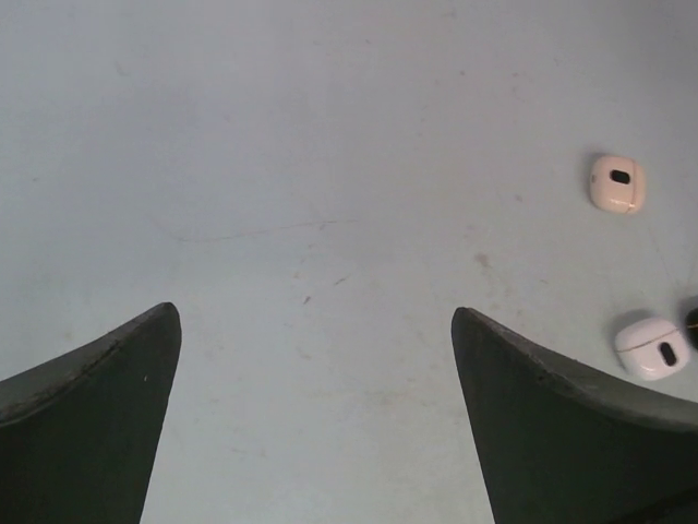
1. How wide do my fingers need to spread to hold the white case at (651,347)? Tell me briefly.
0.049 m
2. What's the range from the camera to the beige case at (615,183)? Tell me briefly.
The beige case at (615,183) sits about 0.405 m away.
3. i need the depth for the table at (237,131)
Tell me briefly.
Around 0.403 m.
